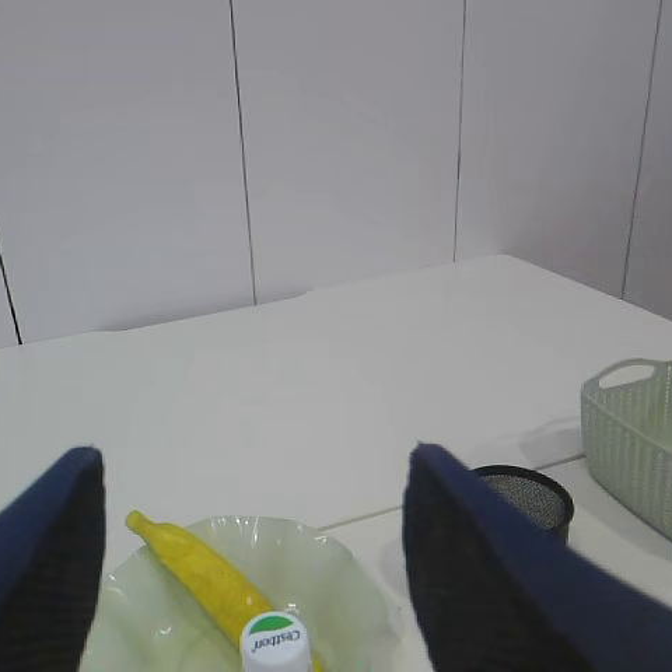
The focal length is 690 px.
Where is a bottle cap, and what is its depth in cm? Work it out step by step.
Location: (275, 644)
Opposite edges: (241, 641), (308, 641)
Apparent span = 308 − 241 = 67 px
Real span ≈ 3.1 cm
Depth = focal length × real span / apparent span = 690 × 3.1 / 67 = 31.9 cm
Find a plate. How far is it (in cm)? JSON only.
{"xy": [150, 626], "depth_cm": 53.5}
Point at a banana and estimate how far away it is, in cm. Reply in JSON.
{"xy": [219, 587], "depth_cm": 53.4}
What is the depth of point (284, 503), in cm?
68.3
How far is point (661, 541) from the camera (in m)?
0.60
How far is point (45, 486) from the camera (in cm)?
10.0
